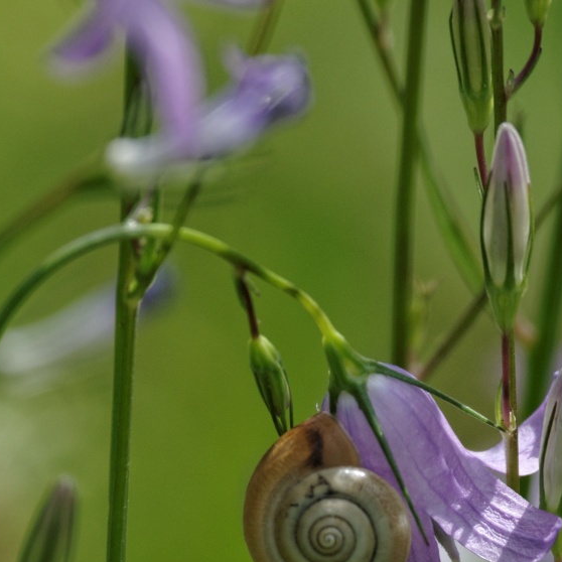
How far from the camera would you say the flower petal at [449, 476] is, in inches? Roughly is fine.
~6in

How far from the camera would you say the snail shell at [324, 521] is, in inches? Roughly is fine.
~5in

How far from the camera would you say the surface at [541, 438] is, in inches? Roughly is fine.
~6in

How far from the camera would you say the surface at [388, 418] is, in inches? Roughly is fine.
~6in

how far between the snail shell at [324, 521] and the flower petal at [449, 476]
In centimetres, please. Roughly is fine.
~1cm

